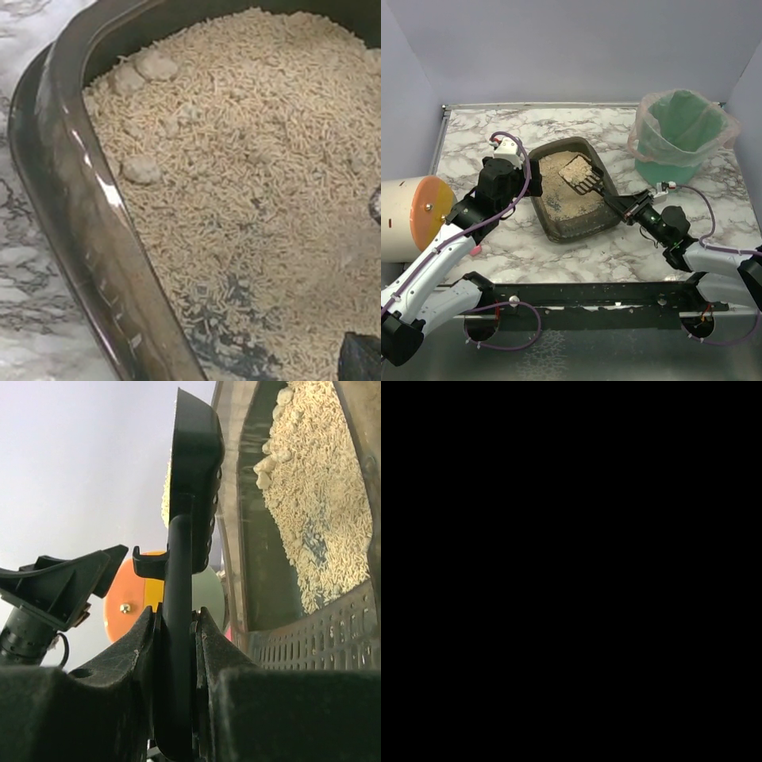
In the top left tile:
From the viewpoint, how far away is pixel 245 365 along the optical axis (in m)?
0.353

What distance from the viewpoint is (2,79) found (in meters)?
0.403

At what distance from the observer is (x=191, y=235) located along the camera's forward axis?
0.372 meters

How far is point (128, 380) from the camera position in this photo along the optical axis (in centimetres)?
28.0

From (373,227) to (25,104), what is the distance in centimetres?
21.1

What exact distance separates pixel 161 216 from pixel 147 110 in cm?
6.0

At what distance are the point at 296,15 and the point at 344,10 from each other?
29mm

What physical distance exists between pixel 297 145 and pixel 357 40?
0.090 meters

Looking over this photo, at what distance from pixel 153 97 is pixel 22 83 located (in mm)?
78

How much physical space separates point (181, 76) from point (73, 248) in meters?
0.135

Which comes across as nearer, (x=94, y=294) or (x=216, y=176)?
(x=94, y=294)

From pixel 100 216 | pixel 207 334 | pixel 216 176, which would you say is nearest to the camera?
pixel 100 216

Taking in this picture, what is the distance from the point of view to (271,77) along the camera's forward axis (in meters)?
0.400

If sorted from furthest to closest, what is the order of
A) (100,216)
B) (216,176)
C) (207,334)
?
(216,176)
(207,334)
(100,216)

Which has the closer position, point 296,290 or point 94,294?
point 94,294

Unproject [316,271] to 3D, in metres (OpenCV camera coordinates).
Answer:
(0.073, 0.048, 0.373)

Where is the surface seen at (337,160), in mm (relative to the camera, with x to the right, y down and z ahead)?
(88, -17, 391)

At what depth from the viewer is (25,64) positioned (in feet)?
1.340

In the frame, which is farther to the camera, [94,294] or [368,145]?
[368,145]

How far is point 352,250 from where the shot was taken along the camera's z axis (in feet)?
1.242

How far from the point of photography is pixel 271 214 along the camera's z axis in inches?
15.04

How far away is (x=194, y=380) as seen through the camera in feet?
0.865

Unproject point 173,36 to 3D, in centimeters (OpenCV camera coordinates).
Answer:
(-1.0, -8.8, 38.8)
